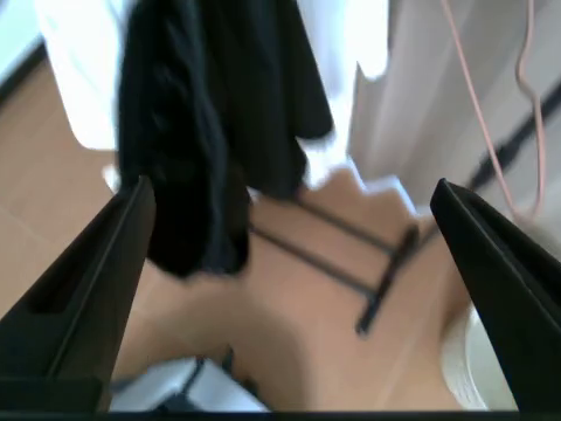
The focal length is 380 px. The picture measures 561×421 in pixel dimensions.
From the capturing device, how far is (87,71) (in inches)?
18.90

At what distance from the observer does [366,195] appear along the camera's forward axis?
1352mm

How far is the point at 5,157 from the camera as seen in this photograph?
1.509m

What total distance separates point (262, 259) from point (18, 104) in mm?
1296

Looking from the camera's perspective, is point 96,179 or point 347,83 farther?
point 96,179

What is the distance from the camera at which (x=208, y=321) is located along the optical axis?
1.237 metres

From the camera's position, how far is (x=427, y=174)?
1.163 metres

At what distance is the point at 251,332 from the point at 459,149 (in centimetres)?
80.4

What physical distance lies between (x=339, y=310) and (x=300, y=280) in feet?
0.507

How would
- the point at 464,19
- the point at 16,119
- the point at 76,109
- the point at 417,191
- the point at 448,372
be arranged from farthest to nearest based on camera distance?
the point at 16,119 > the point at 417,191 > the point at 448,372 > the point at 464,19 > the point at 76,109

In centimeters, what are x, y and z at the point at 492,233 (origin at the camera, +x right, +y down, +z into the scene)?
(6.1, 0.6, 11.2)

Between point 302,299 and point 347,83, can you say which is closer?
point 347,83

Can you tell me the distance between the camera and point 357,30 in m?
0.627

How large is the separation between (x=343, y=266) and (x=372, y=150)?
15.50 inches

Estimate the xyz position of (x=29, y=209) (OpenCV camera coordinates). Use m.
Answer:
(-0.976, -0.003, 1.431)

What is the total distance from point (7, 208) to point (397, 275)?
1.465m

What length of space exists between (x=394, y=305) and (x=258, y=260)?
1.500 feet

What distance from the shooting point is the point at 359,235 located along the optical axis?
1.298 m

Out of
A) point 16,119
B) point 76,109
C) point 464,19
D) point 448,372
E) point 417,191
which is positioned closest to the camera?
point 76,109

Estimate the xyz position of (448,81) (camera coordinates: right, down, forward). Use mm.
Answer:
(366, -284, 845)

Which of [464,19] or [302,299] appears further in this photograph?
[302,299]

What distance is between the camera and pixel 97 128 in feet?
1.883

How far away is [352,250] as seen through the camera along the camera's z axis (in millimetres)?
1279
